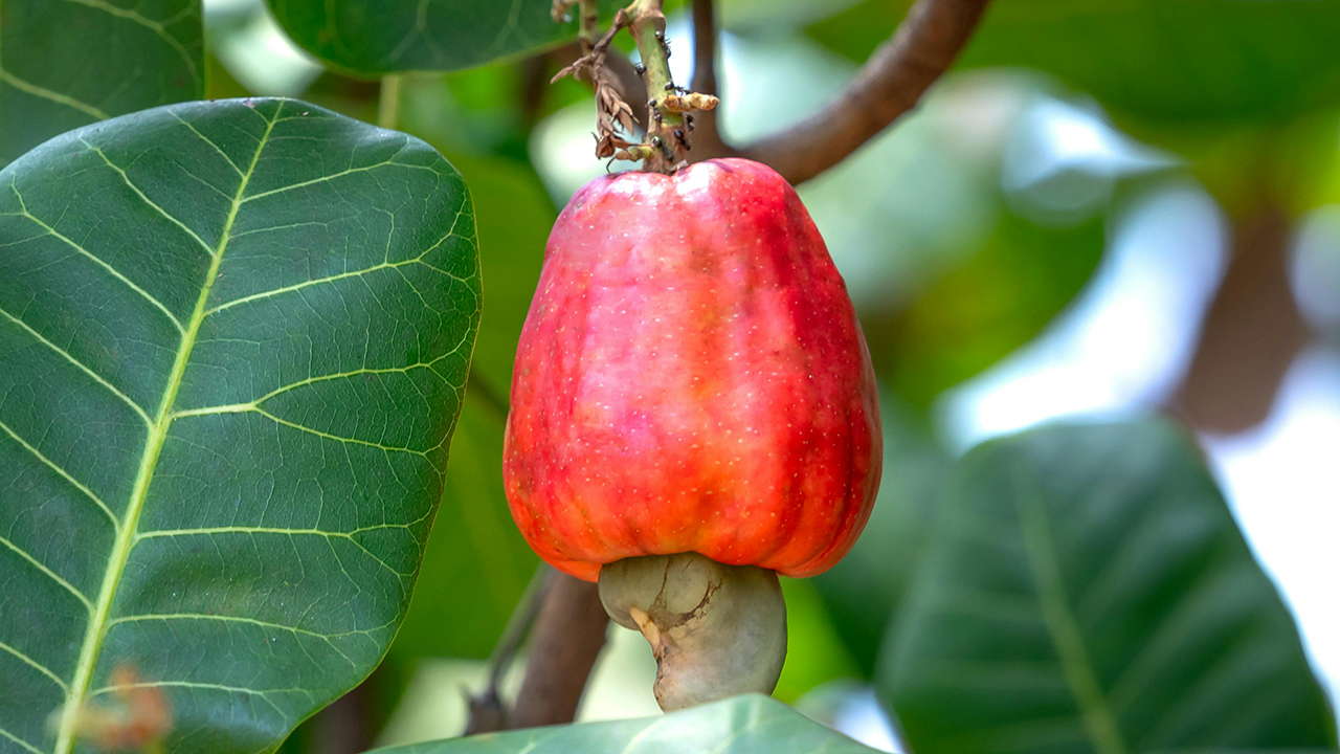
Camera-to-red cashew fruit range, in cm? 31.3 centimeters
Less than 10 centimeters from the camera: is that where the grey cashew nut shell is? no
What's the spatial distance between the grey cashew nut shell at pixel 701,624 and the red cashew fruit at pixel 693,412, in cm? 3.6 centimeters
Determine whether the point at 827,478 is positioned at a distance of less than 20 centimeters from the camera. no
